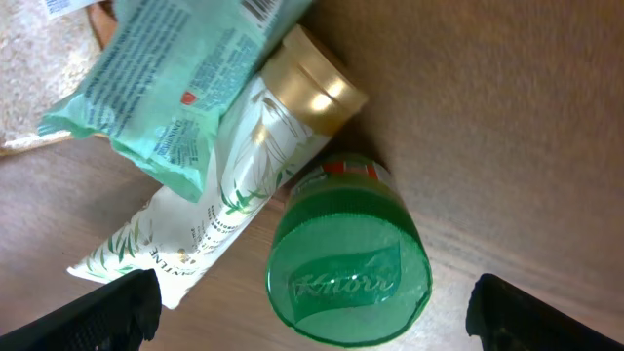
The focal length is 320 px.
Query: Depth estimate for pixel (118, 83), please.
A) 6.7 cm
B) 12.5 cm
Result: B
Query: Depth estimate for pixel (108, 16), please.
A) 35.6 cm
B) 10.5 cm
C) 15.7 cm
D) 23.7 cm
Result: C
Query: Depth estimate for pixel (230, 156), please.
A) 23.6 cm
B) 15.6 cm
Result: B
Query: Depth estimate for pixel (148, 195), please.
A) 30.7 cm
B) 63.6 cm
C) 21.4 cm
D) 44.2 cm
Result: C
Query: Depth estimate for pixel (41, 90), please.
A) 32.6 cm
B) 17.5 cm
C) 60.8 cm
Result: B
